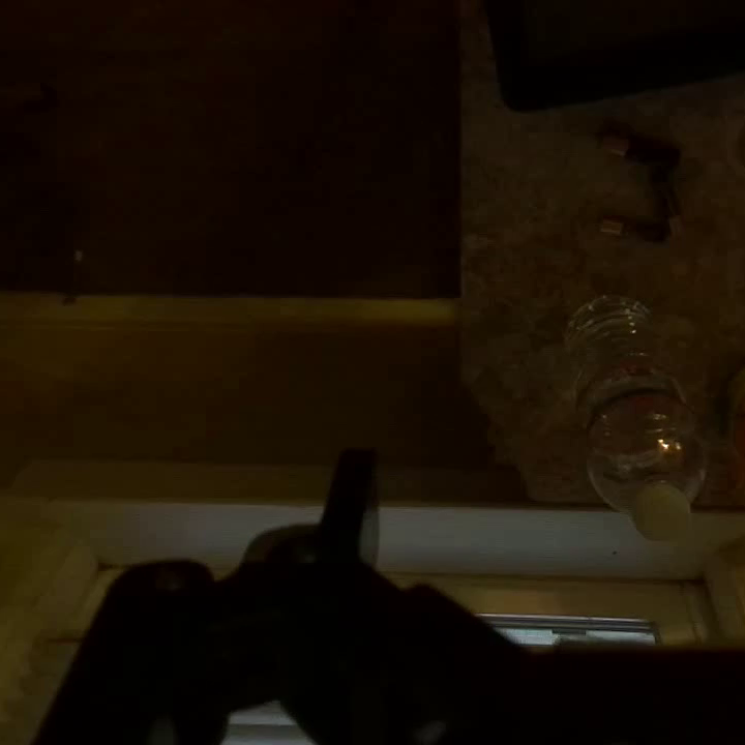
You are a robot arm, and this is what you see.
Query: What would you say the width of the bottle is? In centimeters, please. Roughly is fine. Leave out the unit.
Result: 5
